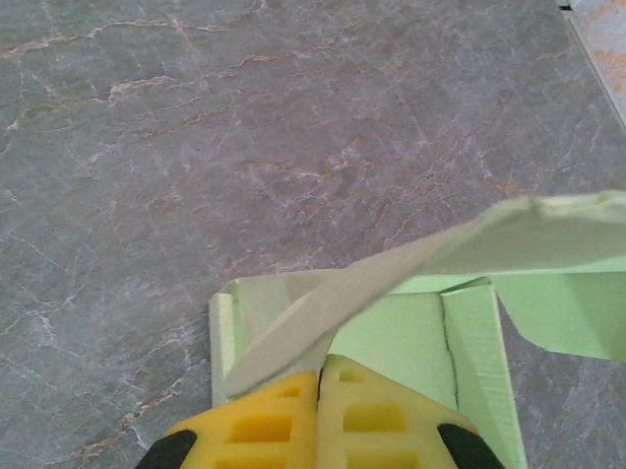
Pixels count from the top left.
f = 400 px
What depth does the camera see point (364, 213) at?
0.257 m.
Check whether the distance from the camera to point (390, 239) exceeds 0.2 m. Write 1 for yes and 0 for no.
1
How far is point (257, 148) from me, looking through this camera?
0.242 m.
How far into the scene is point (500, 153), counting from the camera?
0.328 m.
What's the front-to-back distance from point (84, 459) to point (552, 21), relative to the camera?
0.261 m.
